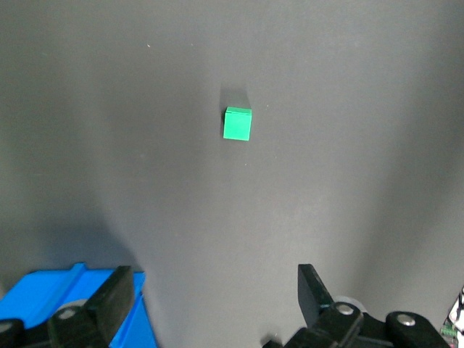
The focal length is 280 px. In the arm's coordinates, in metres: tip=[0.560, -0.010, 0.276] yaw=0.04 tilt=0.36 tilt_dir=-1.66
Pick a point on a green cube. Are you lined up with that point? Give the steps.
Green cube: at (237, 122)
Spot straight below the gripper: (235, 136)
Offset right in the image: about 0.004 m
Offset up in the image: about 0.029 m
Image right, in the arm's axes = (cos(yaw), sin(yaw)) = (cos(0.04), sin(0.04)) = (0.999, 0.040)
Image up, in the arm's axes = (-sin(yaw), cos(yaw)) = (-0.040, 0.999)
Move = offset right * image right + offset up * image up = 0.004 * (0.999, 0.040) + 0.029 * (-0.040, 0.999) = (0.003, 0.029) m
New position = tip + move = (0.560, -0.010) + (0.003, 0.029) = (0.563, 0.019) m
Distance to move = sqrt(0.003^2 + 0.029^2) = 0.029 m
Lined up (within 0.02 m)? 0.029 >= 0.02, so no
